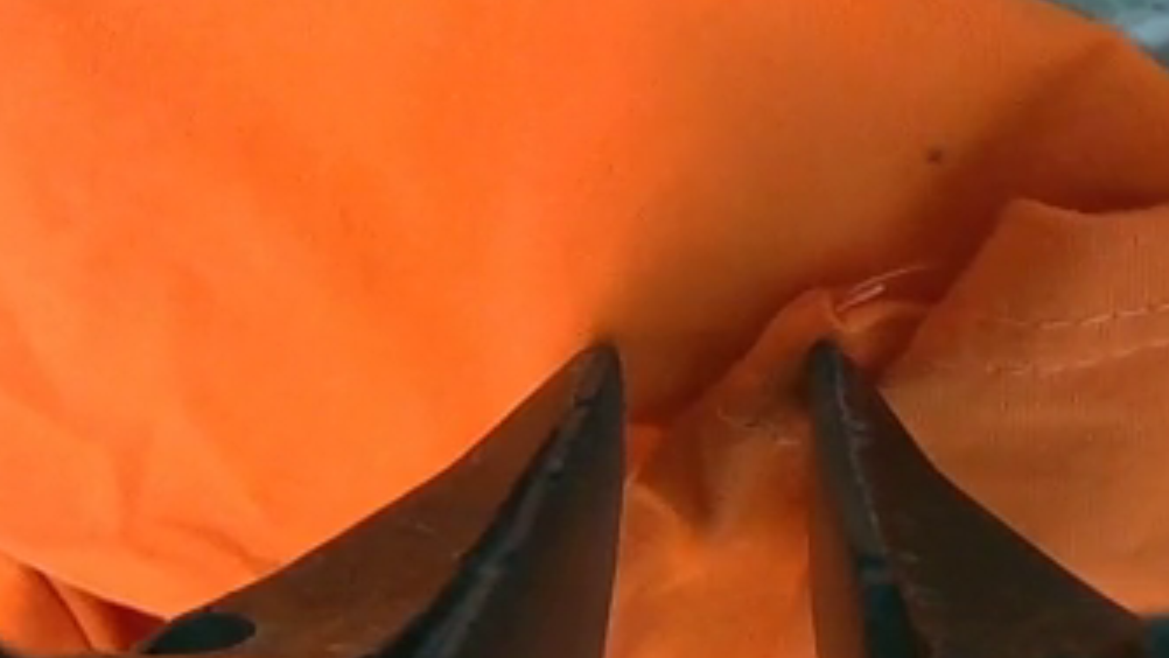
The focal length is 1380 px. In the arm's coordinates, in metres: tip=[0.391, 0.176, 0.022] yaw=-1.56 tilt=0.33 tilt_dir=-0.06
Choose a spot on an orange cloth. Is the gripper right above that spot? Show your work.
Orange cloth: pixel (190, 29)
Going straight down, the gripper lands at: (709, 383)
Gap right in the image ~ -0.048 m
Gap up in the image ~ 0.042 m
Image right, in the arm's axes = (cos(yaw), sin(yaw)) = (cos(-1.56), sin(-1.56)) = (0.011, -1.000)
Image up, in the arm's axes = (-sin(yaw), cos(yaw)) = (1.000, 0.011)
Move = gap right * image right + gap up * image up = -0.048 * (0.011, -1.000) + 0.042 * (1.000, 0.011) = (0.041, 0.048) m
New position = tip + move = (0.391, 0.176) + (0.041, 0.048) = (0.432, 0.224) m
Distance to move = sqrt(0.041**2 + 0.048**2) = 0.063 m
Lined up (within 0.02 m)? 0.063 >= 0.02, so no
